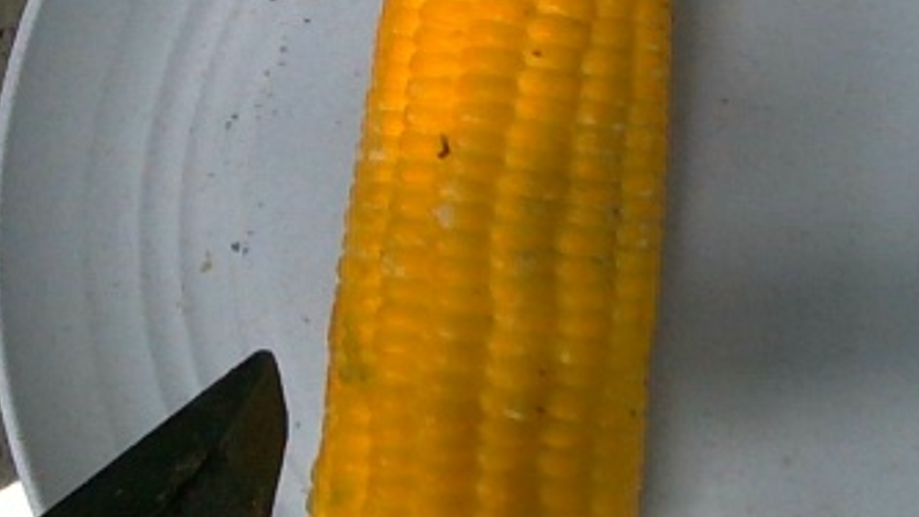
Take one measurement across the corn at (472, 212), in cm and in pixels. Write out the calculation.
Physical size ~ 4.6 cm
Edges: (351, 198), (662, 235)
Apparent size = sqrt((662 - 351)**2 + (235 - 198)**2) = 313 px
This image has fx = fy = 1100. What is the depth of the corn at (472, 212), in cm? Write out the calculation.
Distance from the camera = focal length * physical size / apparent size = 1100 * 4.6 / 313 = 16.2 cm
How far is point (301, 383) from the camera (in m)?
0.201
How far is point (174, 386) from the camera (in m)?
0.202
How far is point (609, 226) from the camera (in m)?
0.155
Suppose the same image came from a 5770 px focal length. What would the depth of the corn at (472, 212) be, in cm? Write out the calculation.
Distance from the camera = focal length * physical size / apparent size = 5770 * 4.6 / 313 = 84.8 cm
